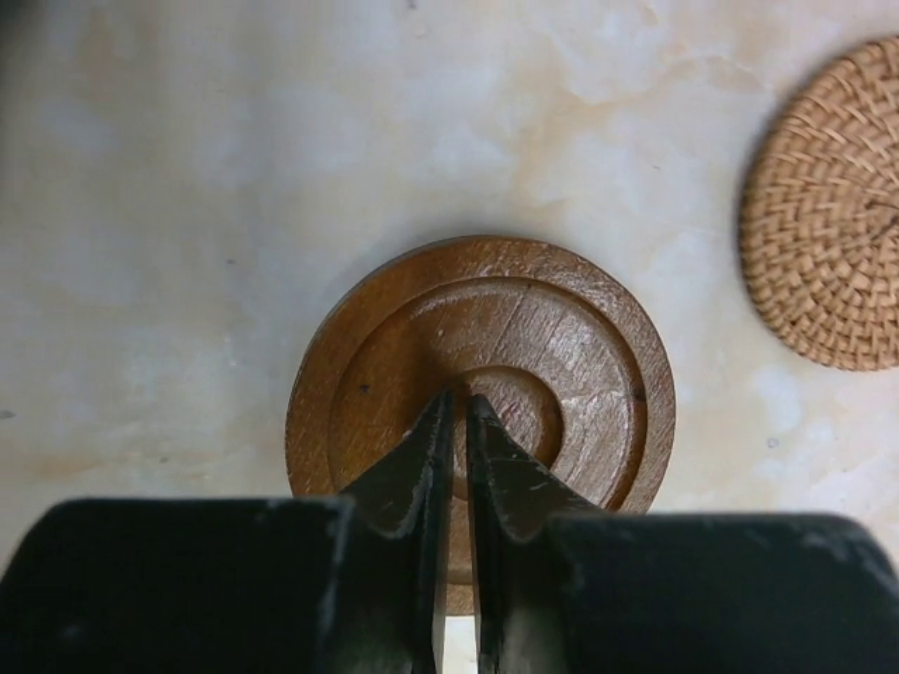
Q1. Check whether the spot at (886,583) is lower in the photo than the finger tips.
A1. Yes.

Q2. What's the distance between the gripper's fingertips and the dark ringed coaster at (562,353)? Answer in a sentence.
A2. The Euclidean distance from the gripper fingertips to the dark ringed coaster at (562,353) is 3.2 centimeters.

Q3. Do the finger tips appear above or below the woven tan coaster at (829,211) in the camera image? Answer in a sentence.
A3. In the camera image, the finger tips are below the woven tan coaster at (829,211).

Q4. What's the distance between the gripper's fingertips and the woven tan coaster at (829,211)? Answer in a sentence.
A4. The Euclidean distance from the gripper fingertips to the woven tan coaster at (829,211) is 12.4 centimeters.

